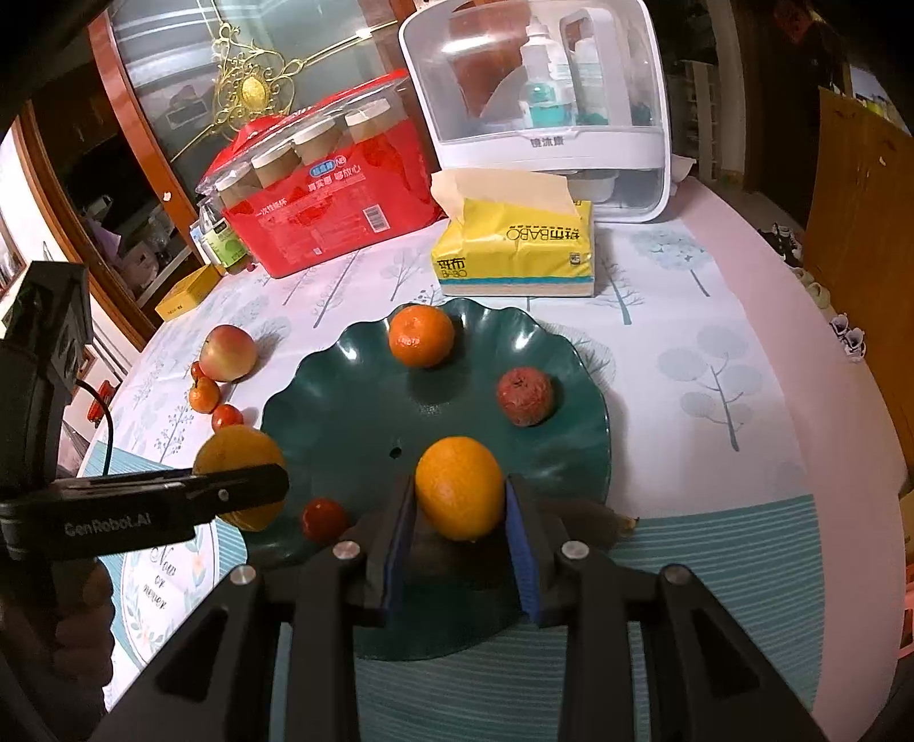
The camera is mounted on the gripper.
In terms of distance to the camera, which is greater: the small orange @ 420,336 or the yellow fruit @ 236,447?
The small orange
how wide would u say the small orange @ 420,336 is
4.6 cm
Estimate the distance that separates the small orange @ 420,336 and the yellow fruit @ 236,447.
13.5 cm
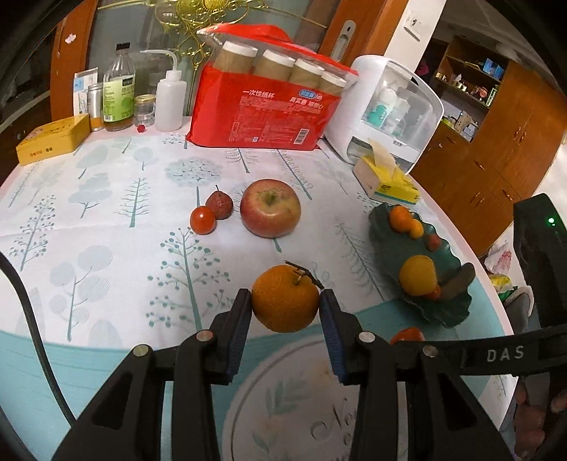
In terms of distance to the camera, which is greater: the yellow tissue pack @ 382,186 or the small orange fruit @ 284,296?
The yellow tissue pack
how wide would u say the small orange fruit @ 284,296 is
3.5 cm
Estimate the distance that separates the yellow tissue pack @ 382,186 and the apple @ 270,207.
27.2 cm
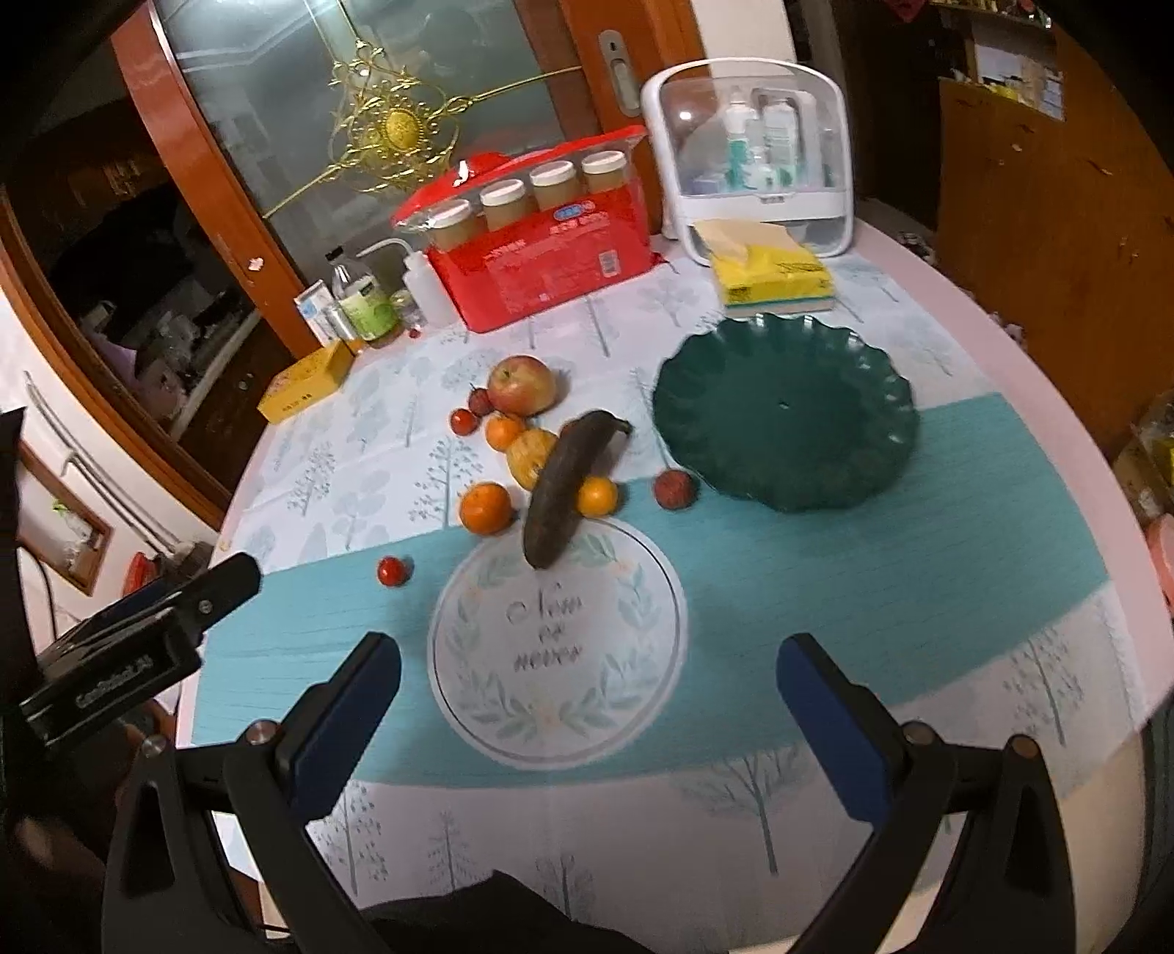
In terms of distance to the camera, which is greater: the rough red fruit @ 674,488 or the small red fruit @ 462,422?
The small red fruit
Estimate the distance that separates the small red fruit @ 462,422 and the yellow tissue pack @ 320,372.
37.0 cm
